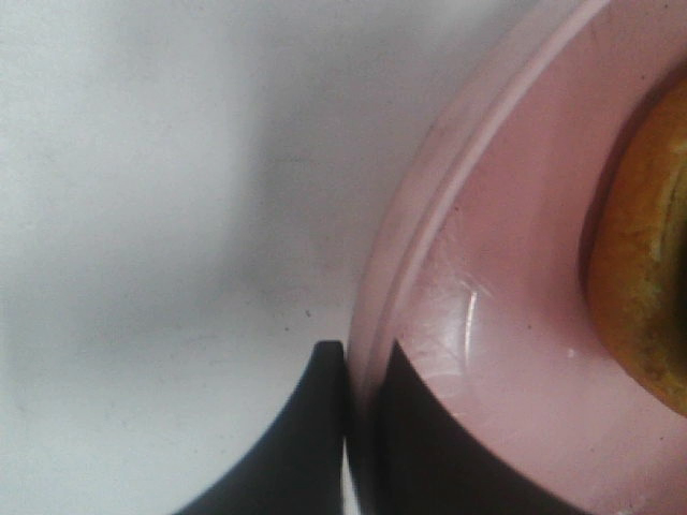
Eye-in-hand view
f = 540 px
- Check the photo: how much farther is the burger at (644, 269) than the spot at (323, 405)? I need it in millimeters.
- around 38 mm
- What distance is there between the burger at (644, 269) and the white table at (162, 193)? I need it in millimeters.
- around 113 mm
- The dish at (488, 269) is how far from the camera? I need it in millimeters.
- around 130 mm
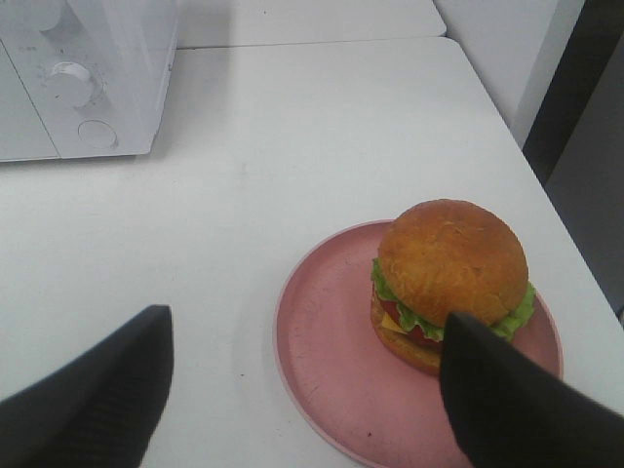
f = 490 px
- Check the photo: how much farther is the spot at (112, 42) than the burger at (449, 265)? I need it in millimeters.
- around 111 mm
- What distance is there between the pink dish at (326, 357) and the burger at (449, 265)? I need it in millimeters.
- around 119 mm
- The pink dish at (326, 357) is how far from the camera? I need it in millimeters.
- around 363 mm
